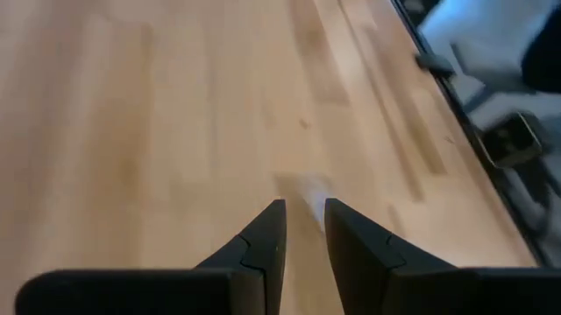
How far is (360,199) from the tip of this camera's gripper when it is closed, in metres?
0.13

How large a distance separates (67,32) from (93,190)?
5.34 inches

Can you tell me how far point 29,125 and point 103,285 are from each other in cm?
19.4

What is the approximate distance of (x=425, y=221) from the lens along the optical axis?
0.23 meters

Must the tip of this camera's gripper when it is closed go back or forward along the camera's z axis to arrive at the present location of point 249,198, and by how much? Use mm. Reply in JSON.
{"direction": "forward", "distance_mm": 84}

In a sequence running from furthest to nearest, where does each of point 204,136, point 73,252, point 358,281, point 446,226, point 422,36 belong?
point 422,36, point 446,226, point 204,136, point 73,252, point 358,281

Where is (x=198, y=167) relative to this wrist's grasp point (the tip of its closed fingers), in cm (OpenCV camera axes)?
(-6.7, -1.4, 8.4)

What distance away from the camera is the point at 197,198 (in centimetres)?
18.2

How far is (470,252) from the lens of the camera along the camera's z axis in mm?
232

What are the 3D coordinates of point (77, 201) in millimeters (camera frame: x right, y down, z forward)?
(-116, 24, 159)

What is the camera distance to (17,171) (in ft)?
0.51

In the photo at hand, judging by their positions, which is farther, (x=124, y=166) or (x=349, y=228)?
(x=124, y=166)

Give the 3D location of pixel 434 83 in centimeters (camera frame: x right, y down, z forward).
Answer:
(18.9, -9.6, 35.1)

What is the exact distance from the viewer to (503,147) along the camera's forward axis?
28.0 centimetres

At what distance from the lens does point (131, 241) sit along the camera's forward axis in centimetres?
15.8

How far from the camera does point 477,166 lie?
0.964 ft

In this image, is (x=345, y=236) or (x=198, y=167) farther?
(x=198, y=167)

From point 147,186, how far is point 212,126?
65mm

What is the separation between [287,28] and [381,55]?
0.398 ft

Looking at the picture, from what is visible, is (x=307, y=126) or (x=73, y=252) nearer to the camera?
(x=73, y=252)

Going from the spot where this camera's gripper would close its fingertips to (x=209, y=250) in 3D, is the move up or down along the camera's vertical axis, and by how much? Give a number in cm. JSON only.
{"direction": "down", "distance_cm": 3.5}

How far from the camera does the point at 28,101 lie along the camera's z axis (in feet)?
0.58

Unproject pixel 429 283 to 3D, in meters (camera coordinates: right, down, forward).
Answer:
(0.023, 0.020, 0.044)

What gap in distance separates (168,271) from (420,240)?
9.03 inches

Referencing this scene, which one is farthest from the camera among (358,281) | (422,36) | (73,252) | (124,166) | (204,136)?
(422,36)

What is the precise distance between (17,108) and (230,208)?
145 millimetres

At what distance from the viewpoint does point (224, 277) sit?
0.113ft
